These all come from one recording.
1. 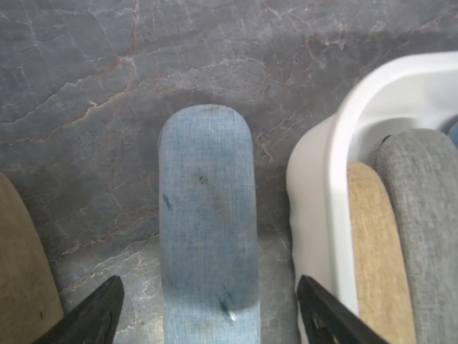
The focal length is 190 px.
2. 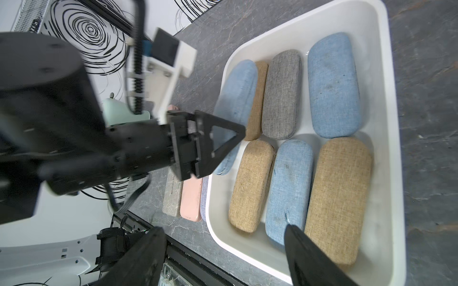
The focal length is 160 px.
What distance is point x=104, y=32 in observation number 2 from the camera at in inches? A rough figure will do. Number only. 27
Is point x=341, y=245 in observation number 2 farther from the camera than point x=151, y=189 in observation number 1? Yes.
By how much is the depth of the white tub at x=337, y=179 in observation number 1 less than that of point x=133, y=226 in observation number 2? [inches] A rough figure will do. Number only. 19
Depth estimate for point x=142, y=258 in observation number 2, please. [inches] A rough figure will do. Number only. 3
